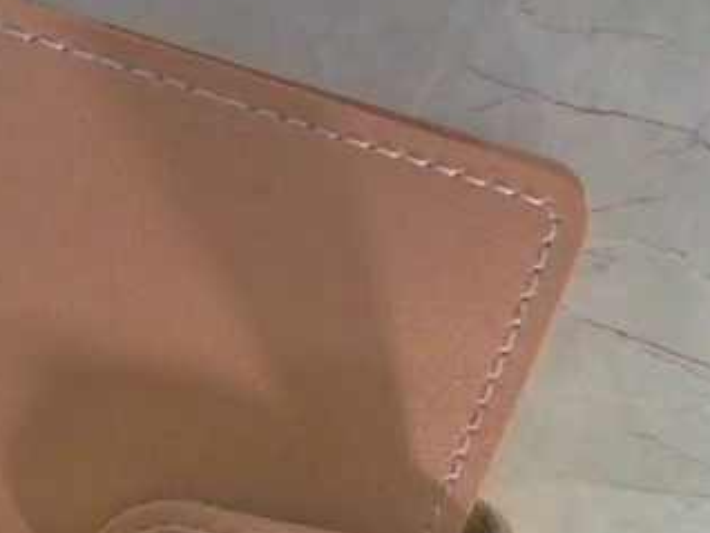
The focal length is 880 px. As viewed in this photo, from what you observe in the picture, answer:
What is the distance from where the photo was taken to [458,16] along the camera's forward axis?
10.1 centimetres

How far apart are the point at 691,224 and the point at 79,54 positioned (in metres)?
0.072

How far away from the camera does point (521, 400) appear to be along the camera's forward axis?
0.111 metres

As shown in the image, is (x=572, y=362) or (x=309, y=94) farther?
(x=572, y=362)

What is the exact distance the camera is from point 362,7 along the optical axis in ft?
0.328

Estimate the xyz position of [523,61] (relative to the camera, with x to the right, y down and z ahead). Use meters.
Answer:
(0.019, -0.023, 0.103)

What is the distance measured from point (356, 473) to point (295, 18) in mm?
50

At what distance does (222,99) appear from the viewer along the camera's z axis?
0.268 ft

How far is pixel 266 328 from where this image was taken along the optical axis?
0.086 meters

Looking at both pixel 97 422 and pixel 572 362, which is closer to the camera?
pixel 97 422

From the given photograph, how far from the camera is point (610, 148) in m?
0.106

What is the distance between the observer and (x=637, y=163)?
4.19 inches

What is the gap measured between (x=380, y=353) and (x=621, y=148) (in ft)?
0.129

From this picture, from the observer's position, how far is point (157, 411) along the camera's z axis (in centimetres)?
8.6

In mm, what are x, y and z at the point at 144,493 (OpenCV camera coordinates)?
(-22, 23, 88)

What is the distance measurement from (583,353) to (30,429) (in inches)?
2.58
